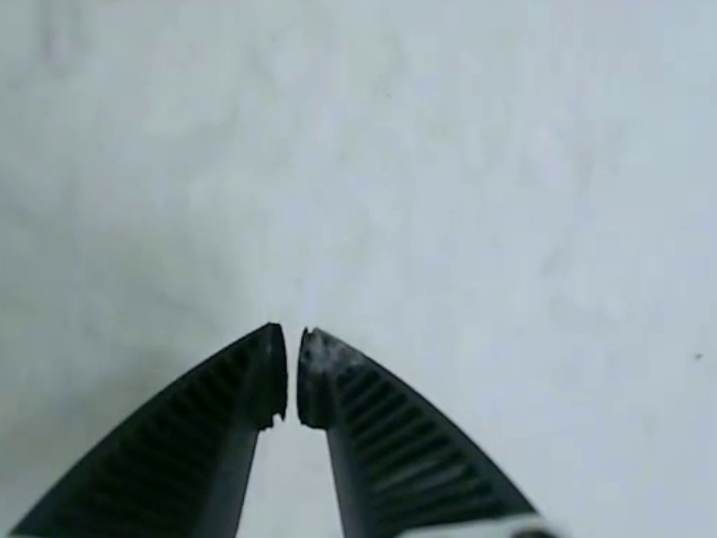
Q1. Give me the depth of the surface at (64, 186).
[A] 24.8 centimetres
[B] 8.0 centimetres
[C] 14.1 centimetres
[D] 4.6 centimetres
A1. C

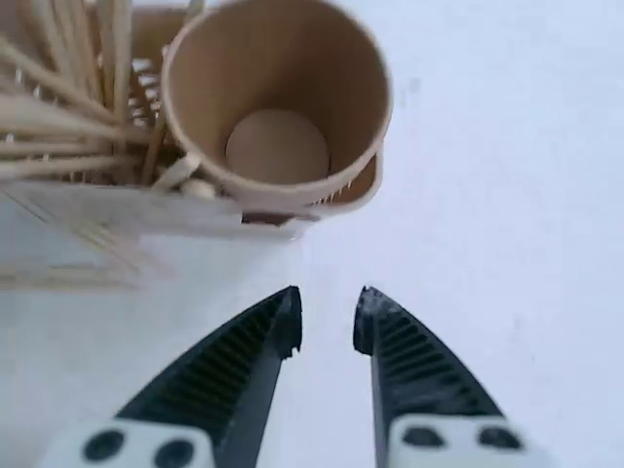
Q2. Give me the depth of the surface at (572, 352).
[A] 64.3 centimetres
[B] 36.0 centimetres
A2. B

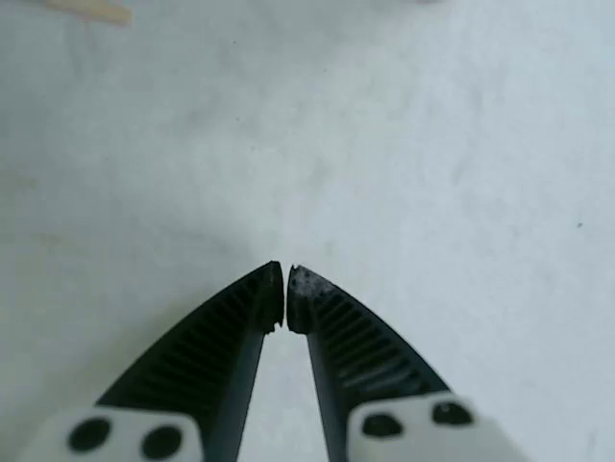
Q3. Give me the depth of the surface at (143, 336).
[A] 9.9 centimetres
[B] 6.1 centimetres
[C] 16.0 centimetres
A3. C

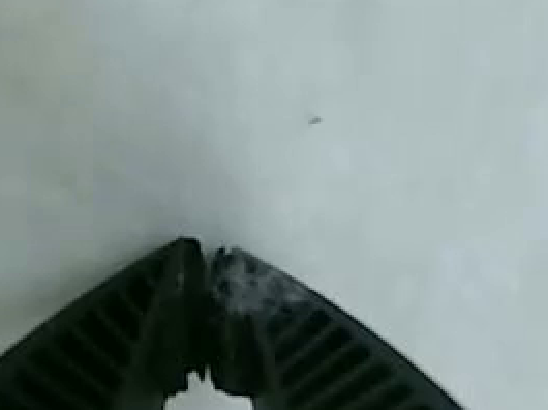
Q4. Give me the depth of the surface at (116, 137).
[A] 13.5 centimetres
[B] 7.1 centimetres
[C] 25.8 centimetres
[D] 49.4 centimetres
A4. A

